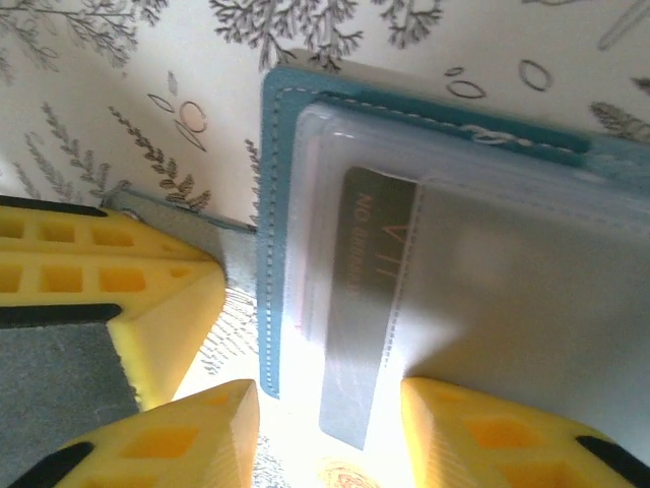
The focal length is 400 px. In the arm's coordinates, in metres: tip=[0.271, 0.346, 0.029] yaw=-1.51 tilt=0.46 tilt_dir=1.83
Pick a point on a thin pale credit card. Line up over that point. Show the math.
Thin pale credit card: at (376, 208)
Spot straight below the gripper: (353, 358)
Error right in the picture: about 0.005 m
Error up in the picture: about 0.045 m
Picture right, in the arm's axes = (cos(yaw), sin(yaw)) = (cos(-1.51), sin(-1.51)) = (0.061, -0.998)
Picture up, in the arm's axes = (-sin(yaw), cos(yaw)) = (0.998, 0.061)
Move = error right * picture right + error up * picture up = 0.005 * (0.061, -0.998) + 0.045 * (0.998, 0.061) = (0.045, -0.002) m
Target = tip + move = (0.271, 0.346) + (0.045, -0.002) = (0.316, 0.344) m
Distance to move = sqrt(0.045^2 + (-0.002)^2) = 0.045 m
Lined up before the move (within 0.02 m)? 0.045 >= 0.02, so no
